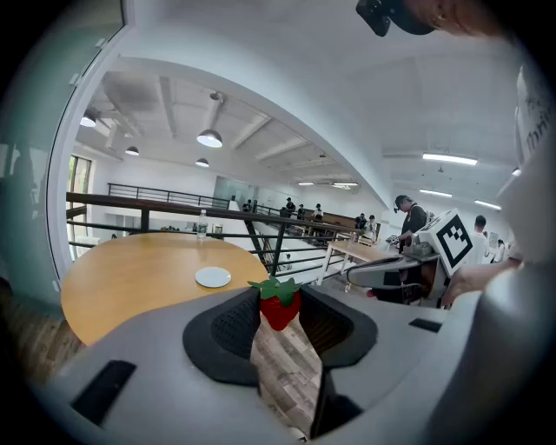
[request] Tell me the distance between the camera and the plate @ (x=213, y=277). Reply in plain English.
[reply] From the viewpoint of this photo, the plate @ (x=213, y=277) is 0.51 meters away.
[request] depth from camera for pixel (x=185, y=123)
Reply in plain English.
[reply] The photo places pixel (x=185, y=123) at a depth of 3.45 meters.
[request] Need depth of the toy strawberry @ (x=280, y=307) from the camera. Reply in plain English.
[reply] The toy strawberry @ (x=280, y=307) has a depth from the camera of 0.09 meters.
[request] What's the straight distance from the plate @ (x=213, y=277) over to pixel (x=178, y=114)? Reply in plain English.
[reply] A string stretched from the plate @ (x=213, y=277) to pixel (x=178, y=114) would measure 5.23 meters.
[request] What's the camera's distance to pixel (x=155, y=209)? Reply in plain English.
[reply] Measured from the camera, pixel (x=155, y=209) is 0.78 meters away.
